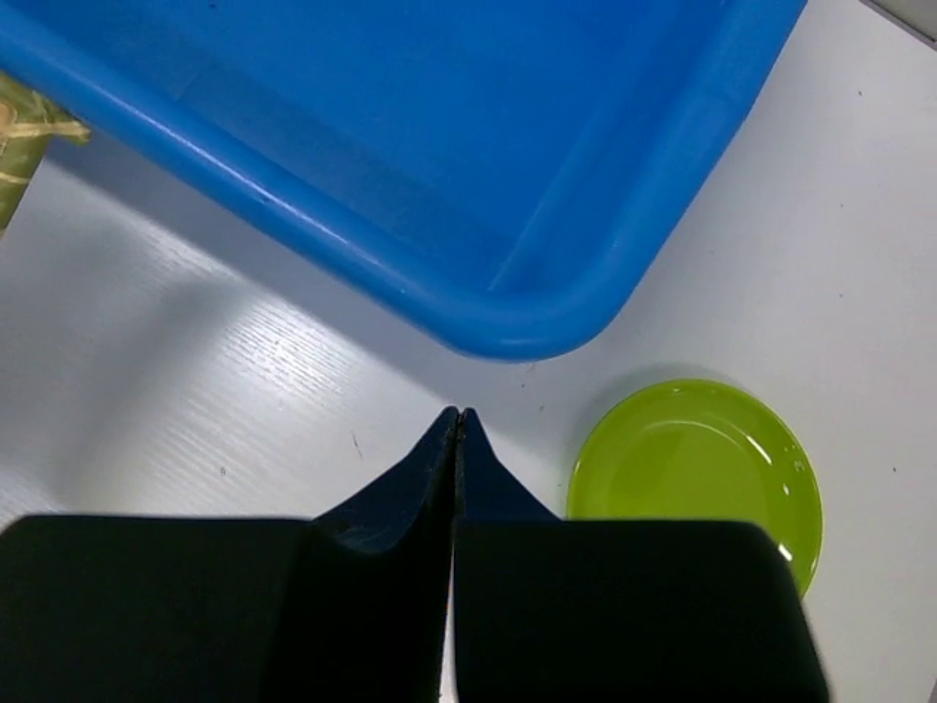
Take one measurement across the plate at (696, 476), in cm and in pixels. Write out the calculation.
Physical size ≈ 14.6 cm
Opposite edges: (592, 432), (822, 510)
Size in the image = √((822 − 592)² + (510 − 432)²) = 243 px
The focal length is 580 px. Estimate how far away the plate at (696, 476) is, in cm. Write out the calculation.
Distance from the camera = focal length × physical size / size in the image = 580 × 14.6 / 243 = 34.8 cm
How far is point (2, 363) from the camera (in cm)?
30.0
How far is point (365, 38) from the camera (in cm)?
35.2
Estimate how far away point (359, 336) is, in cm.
32.9
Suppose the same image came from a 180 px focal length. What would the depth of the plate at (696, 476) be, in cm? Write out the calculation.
Distance from the camera = focal length × physical size / size in the image = 180 × 14.6 / 243 = 10.8 cm
